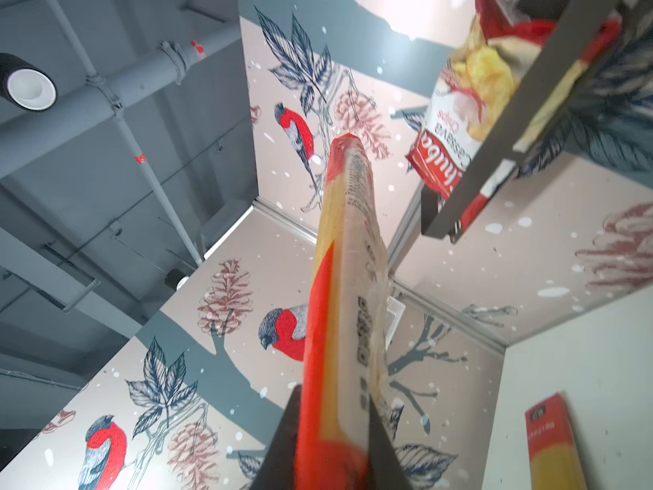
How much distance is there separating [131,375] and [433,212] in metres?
0.839

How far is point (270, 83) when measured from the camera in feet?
2.225

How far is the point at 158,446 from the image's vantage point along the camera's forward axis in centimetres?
66.8

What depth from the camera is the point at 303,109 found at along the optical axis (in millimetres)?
682

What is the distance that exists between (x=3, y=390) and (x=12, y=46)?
7.267 feet

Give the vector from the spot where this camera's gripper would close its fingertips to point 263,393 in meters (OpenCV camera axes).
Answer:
(-0.170, 0.321, 0.651)

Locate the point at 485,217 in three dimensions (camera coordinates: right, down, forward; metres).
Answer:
(0.356, -0.057, 0.609)

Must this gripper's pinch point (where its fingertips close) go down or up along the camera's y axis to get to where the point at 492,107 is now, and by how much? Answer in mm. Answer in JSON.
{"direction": "up", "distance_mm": 213}

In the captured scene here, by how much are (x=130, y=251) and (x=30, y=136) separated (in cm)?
194.6

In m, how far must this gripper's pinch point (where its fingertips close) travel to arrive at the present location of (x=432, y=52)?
0.541

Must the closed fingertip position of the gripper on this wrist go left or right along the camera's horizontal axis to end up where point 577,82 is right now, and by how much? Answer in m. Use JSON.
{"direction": "right", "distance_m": 0.255}

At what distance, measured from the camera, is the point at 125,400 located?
0.707 metres

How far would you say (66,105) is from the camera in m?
1.344

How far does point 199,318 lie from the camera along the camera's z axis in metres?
0.827

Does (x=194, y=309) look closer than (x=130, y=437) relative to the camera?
No

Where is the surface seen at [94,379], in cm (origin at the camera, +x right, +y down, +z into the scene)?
(-59.7, 32.4, 72.3)

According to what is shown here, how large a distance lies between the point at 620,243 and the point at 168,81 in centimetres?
215.3

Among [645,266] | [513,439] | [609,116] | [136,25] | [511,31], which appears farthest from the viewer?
[136,25]

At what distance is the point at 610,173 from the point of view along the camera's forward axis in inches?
17.17

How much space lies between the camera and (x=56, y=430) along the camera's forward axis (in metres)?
0.663

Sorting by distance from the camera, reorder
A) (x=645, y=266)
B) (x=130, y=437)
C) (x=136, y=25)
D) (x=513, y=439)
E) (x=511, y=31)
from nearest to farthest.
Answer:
1. (x=511, y=31)
2. (x=645, y=266)
3. (x=513, y=439)
4. (x=130, y=437)
5. (x=136, y=25)

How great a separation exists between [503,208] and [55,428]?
3.685 ft

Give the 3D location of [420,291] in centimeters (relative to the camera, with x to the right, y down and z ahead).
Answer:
(30.8, 14.1, 90.2)

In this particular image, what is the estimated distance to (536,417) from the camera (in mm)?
529

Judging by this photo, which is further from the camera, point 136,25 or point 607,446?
point 136,25

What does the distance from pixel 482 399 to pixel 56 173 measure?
3037 mm

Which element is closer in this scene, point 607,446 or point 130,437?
point 607,446
